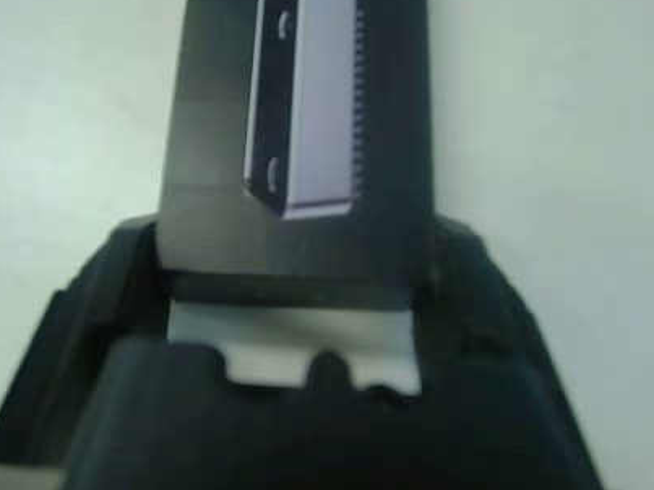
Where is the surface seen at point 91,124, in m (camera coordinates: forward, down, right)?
(0.123, -0.032, -0.062)

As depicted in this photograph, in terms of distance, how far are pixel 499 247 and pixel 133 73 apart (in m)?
0.109

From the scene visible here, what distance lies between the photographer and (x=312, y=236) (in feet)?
0.302

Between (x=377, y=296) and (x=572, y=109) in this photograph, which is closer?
(x=377, y=296)

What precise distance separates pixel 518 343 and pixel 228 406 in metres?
0.052

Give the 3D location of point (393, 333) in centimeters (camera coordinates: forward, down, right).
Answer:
(12.0, 2.2, 1.6)

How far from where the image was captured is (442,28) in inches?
5.80

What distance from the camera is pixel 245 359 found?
11.3 cm

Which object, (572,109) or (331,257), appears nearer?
(331,257)

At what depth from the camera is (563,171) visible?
14.2cm

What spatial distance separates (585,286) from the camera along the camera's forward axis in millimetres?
134

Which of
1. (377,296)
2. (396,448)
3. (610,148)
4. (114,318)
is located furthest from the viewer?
(610,148)

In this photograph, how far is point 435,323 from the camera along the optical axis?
0.094 meters

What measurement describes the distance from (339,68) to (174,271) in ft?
0.176

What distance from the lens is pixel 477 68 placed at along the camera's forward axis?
0.146 m

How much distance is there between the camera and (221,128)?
97 mm

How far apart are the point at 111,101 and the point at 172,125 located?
42 millimetres

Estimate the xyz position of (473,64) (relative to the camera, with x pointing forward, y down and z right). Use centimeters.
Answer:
(14.6, -5.3, 4.2)

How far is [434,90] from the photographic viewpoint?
0.464 ft

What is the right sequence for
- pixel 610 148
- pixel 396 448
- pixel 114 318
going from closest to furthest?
pixel 396 448 → pixel 114 318 → pixel 610 148

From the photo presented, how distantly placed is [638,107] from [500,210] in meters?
0.056

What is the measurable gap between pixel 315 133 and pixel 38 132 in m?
0.076

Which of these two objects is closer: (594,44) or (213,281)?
(213,281)
